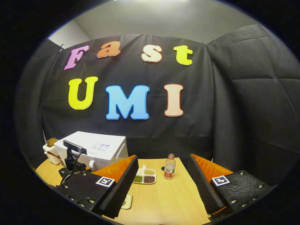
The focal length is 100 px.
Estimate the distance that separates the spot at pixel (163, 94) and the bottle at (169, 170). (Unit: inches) 22.4 in
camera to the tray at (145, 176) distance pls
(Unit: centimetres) 45.9 cm
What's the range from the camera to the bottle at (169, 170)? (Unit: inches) 16.4 in
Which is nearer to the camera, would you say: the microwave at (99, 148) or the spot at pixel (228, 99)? the microwave at (99, 148)
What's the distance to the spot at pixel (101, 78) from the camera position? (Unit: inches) 25.8 in
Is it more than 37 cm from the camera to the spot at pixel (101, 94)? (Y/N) Y
